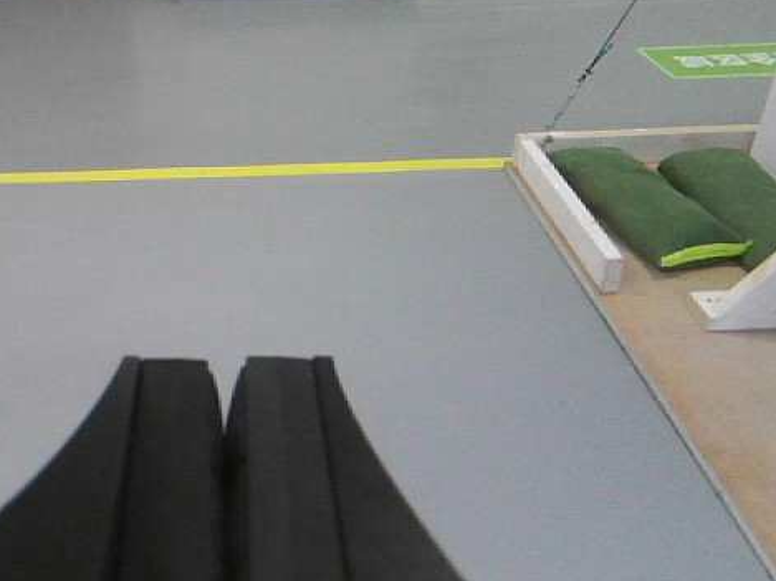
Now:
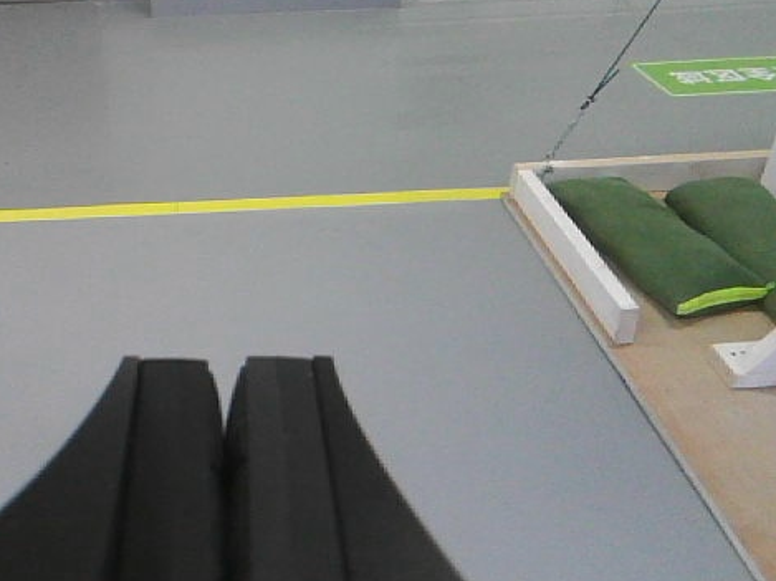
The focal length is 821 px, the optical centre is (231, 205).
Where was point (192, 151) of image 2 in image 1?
[216, 123]
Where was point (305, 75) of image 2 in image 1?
[324, 56]
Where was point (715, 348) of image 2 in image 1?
[692, 295]
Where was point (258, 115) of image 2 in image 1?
[279, 91]
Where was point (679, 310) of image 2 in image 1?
[662, 263]
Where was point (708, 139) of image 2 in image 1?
[707, 118]
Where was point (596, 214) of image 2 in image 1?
[591, 179]
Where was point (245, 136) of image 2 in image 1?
[266, 110]
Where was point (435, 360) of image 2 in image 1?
[435, 304]
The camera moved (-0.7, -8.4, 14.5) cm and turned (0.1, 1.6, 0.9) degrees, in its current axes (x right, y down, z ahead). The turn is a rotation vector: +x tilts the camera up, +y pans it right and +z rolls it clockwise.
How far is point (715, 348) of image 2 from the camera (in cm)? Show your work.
In image 1: (692, 295)
Lens distortion: small
With the camera's turn undone = (692, 295) rotated by (-0.1, -1.6, -0.9) degrees = (664, 288)
Parallax in y = 288 - 348 = -60 px
Pixels from centre = 288 - 205 = 83 px
Depth = (focal length * move down - pixels from centre * move ahead) / parallax = (821 * (-8.4) - 83 * 14.5) / (-60) = (-6896.4 - 1203.5) / (-60) = -8099.9 / (-60) = 135.0 cm
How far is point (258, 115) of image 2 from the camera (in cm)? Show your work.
In image 1: (279, 91)
Lens distortion: small
With the camera's turn undone = (279, 91) rotated by (-0.1, -1.6, -0.9) degrees = (254, 92)
Parallax in y = 92 - 115 = -23 px
Pixels from centre = 92 - 205 = -113 px
Depth = (focal length * move down - pixels from centre * move ahead) / parallax = (821 * (-8.4) - (-113) * 14.5) / (-23) = (-6896.4 - (-1638.5)) / (-23) = -5257.9 / (-23) = 228.6 cm
